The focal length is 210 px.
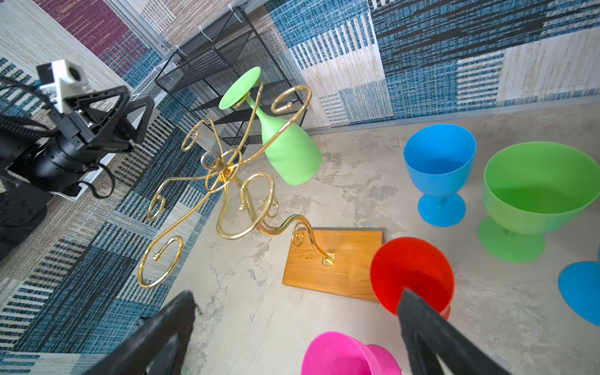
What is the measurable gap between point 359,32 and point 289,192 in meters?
0.41

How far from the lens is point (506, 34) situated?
0.37 m

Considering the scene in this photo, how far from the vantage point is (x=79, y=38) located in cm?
56.4

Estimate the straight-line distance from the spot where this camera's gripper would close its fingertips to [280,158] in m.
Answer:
0.26

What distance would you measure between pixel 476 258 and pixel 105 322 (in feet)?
3.15

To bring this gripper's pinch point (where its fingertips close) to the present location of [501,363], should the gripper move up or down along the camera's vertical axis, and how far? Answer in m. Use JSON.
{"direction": "down", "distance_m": 0.167}

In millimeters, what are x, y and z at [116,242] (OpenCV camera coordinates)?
(-556, 165, 648)

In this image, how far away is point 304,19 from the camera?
18.82 inches

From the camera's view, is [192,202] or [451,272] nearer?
[451,272]

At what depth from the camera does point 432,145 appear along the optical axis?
1.080 ft

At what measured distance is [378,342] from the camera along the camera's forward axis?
0.35 m

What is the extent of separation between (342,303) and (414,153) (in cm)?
28.7

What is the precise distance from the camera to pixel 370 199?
48.8cm

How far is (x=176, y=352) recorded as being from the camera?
8.2 centimetres

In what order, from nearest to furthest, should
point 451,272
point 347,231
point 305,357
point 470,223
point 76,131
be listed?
point 451,272 < point 305,357 < point 76,131 < point 470,223 < point 347,231

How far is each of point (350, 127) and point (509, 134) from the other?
0.36 meters

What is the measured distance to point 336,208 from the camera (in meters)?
0.52

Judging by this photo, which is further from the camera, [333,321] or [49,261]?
[49,261]

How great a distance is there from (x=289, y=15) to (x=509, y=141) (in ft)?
1.69

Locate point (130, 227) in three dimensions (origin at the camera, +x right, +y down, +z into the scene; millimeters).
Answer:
(-531, 126, 676)

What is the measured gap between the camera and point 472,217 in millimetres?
370

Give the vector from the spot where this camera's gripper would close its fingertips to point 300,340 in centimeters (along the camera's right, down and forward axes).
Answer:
(0.9, 23.4, 31.9)

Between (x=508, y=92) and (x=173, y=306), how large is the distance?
0.64m

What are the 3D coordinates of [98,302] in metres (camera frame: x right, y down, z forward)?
(-0.588, 0.325, 0.626)

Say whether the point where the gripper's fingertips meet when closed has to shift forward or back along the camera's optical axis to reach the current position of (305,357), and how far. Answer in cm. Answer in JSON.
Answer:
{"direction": "forward", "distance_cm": 15.1}

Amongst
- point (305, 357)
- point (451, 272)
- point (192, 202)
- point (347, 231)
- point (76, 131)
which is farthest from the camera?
point (192, 202)

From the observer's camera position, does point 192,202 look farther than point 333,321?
Yes
